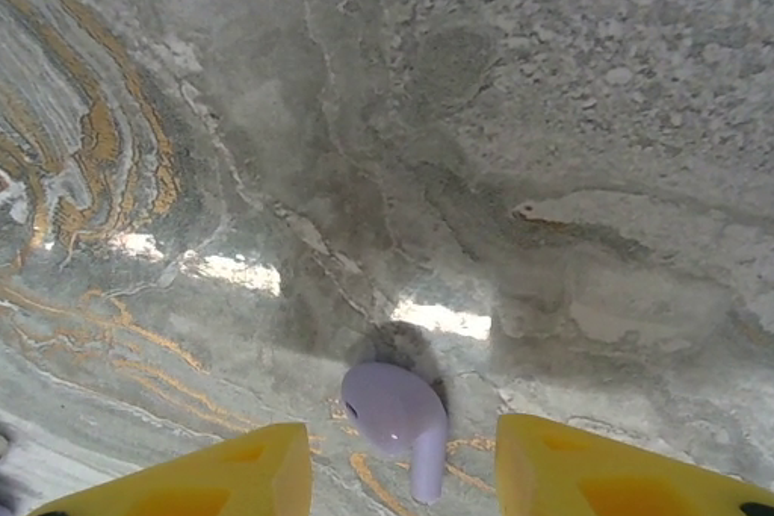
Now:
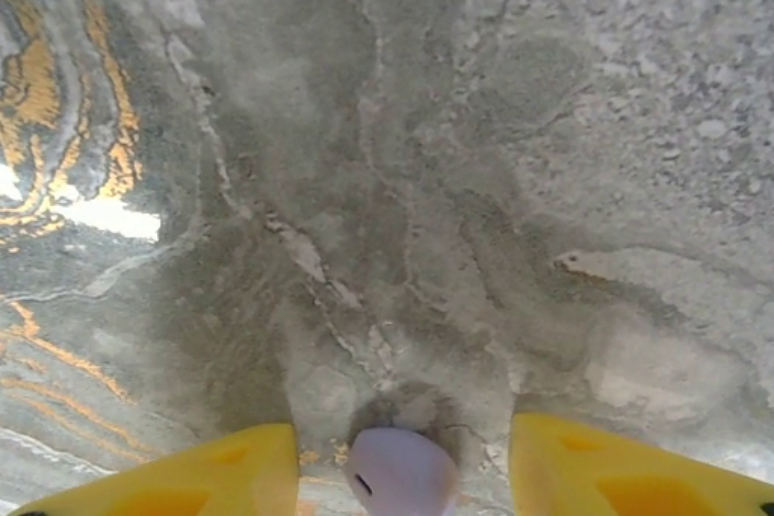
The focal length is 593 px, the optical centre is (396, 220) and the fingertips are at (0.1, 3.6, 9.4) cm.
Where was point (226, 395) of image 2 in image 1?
[273, 360]
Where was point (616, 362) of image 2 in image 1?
[596, 299]
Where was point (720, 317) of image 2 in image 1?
[683, 245]
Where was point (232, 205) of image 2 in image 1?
[247, 201]
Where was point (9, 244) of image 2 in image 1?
[103, 253]
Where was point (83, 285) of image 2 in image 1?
[156, 278]
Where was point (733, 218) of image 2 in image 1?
[665, 151]
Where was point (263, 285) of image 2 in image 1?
[283, 262]
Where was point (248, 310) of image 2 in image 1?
[276, 285]
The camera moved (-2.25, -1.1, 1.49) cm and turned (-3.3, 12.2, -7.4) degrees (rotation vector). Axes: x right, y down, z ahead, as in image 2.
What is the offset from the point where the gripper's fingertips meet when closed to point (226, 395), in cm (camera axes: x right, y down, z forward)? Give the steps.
Match in image 1: (273, 360)
Lens distortion: small
Corrected for the turn = (273, 360) rotated by (3.3, -12.2, 7.4) degrees = (119, 307)
Parallax in x = 119 - 226 = -107 px
Pixels from centre = 119 - 396 = -277 px
Depth = (focal length × move right - pixels from centre × move ahead) / parallax = (593 × (-2.25) - (-277) × 1.49) / (-107) = (-1334.25 - (-412.73)) / (-107) = -921.52 / (-107) = 8.6 cm
Right of the camera = (x - centre x) × depth / focal length = (226 - 396) × 8.6 / 593 = -2.5 cm
Down from the camera = (y - centre y) × depth / focal length = (395 - 220) × 8.6 / 593 = 2.5 cm
Offset = (right, down, depth) - fingertips = (-2.5, 2.5, 8.6) - (0.1, 3.6, 9.4) = (-2.6, -1.1, -0.8) cm
Is that point where the fingertips would close? maybe
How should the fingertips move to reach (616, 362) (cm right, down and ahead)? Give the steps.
Match in image 1: (596, 299)
Lens distortion: small
Corrected for the turn = (596, 299) rotated by (3.3, -12.2, 7.4) degrees = (453, 278)
Parallax in x = 453 - 616 = -163 px
Pixels from centre = 453 - 396 = 57 px
Depth = (focal length × move right - pixels from centre × move ahead) / parallax = (593 × (-2.25) - 57 × 1.49) / (-163) = (-1334.25 - 84.93) / (-163) = -1419.18 / (-163) = 8.7 cm
Right of the camera = (x - centre x) × depth / focal length = (616 - 396) × 8.7 / 593 = 3.2 cm
Down from the camera = (y - centre y) × depth / focal length = (362 - 220) × 8.7 / 593 = 2.1 cm
Offset = (right, down, depth) - fingertips = (3.2, 2.1, 8.7) - (0.1, 3.6, 9.4) = (3.1, -1.5, -0.7) cm
Is that point where the fingertips would close? maybe
